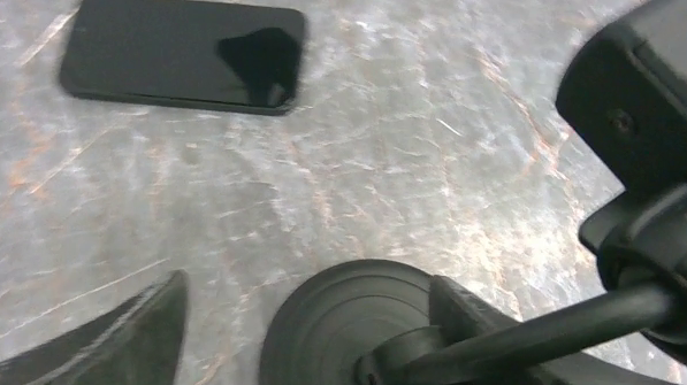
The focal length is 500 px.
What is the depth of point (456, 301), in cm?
12.1
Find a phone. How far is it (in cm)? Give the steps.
Position in the image: (160, 52)
Edge pixels: (67, 43), (299, 63)
Size in pixels = sqrt((299 - 67)^2 + (63 - 43)^2) = 233 px
Actual size: about 14.5 cm
Distance from the camera = focal length * actual size / size in pixels = 500 * 14.5 / 233 = 31.1 cm
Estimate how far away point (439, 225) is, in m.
0.269
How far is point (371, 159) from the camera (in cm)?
28.1
